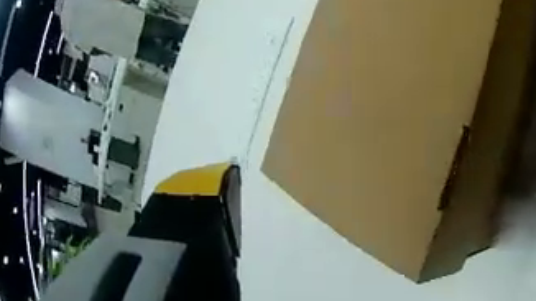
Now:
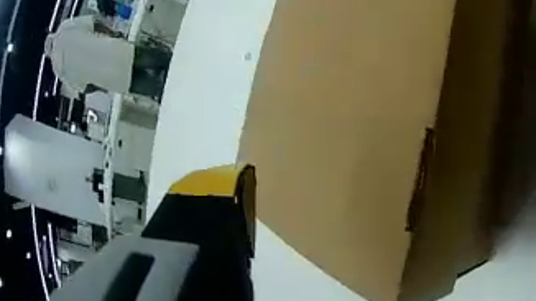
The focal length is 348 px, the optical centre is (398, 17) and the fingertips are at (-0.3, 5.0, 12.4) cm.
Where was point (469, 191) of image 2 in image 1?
[485, 182]
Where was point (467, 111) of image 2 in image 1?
[497, 108]
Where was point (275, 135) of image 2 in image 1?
[314, 123]
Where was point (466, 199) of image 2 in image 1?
[481, 189]
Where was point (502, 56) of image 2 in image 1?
[527, 59]
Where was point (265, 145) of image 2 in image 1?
[301, 128]
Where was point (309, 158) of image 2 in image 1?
[351, 145]
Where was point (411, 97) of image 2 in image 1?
[449, 98]
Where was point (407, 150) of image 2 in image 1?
[441, 142]
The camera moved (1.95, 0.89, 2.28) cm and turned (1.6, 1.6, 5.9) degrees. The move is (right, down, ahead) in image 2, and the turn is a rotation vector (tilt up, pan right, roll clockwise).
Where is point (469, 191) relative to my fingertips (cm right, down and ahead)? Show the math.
In image 1: (485, 182)
Lens distortion: too large to triangulate
Depth ≈ 13.3 cm
Right of the camera ≈ 3.0 cm
Down from the camera ≈ 7.4 cm
Offset = (right, down, depth) - fingertips = (3.0, 7.4, 13.3) - (-0.3, 5.0, 12.4) = (3.3, 2.4, 0.9) cm
Is that point where the fingertips would close? no
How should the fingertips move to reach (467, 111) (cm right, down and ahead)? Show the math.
In image 1: (497, 108)
Lens distortion: too large to triangulate
Depth ≈ 13.3 cm
Right of the camera ≈ 2.8 cm
Down from the camera ≈ 3.7 cm
Offset = (right, down, depth) - fingertips = (2.8, 3.7, 13.3) - (-0.3, 5.0, 12.4) = (3.1, -1.3, 0.9) cm
Is that point where the fingertips would close? maybe
